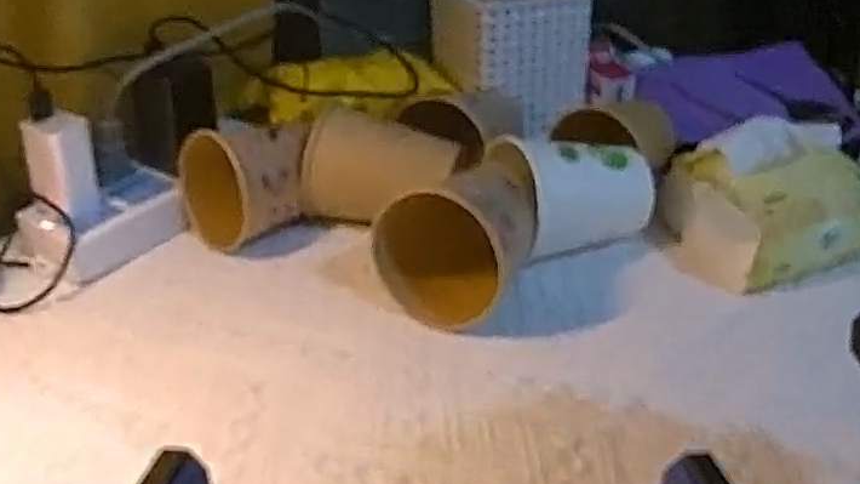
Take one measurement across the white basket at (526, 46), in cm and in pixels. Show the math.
Real size ≈ 11.6 cm
Edges: (435, 59), (588, 56)
Apparent size = √((588 − 435)² + (59 − 56)²) = 153 px
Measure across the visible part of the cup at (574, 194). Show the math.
Real size ≈ 5.7 cm
Edges: (562, 143), (587, 245)
Apparent size = √((587 − 562)² + (245 − 143)²) = 105 px
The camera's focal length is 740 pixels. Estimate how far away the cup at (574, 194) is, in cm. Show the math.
Distance from the camera = focal length × real size / apparent size = 740 × 5.7 / 105 = 40.2 cm
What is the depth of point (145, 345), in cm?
35.4
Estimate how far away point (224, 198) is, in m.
0.436
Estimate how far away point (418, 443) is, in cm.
30.6
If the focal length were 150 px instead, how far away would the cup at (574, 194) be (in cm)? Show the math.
Distance from the camera = focal length × real size / apparent size = 150 × 5.7 / 105 = 8.1 cm
